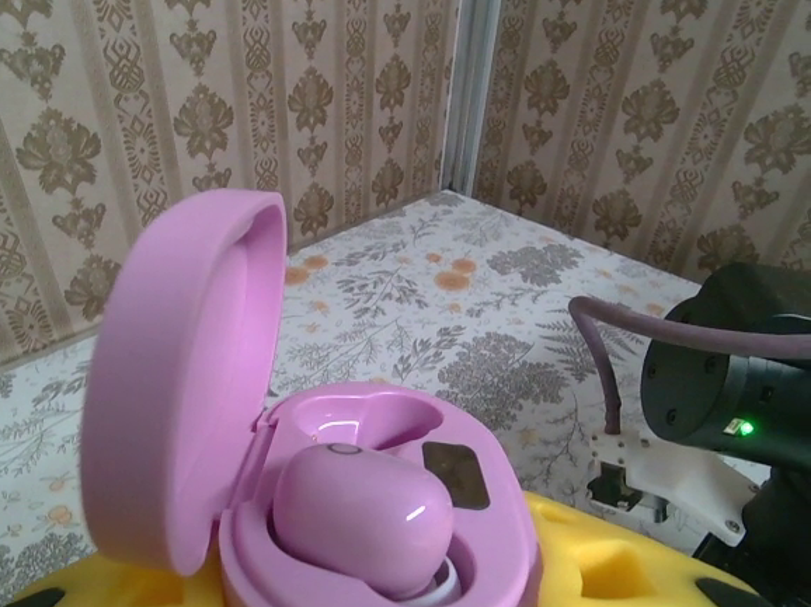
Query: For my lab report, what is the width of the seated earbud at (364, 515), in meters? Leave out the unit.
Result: 0.014
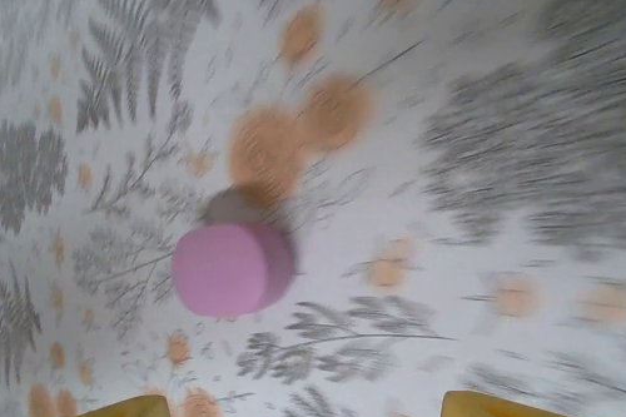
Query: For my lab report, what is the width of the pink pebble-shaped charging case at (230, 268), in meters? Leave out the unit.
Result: 0.039
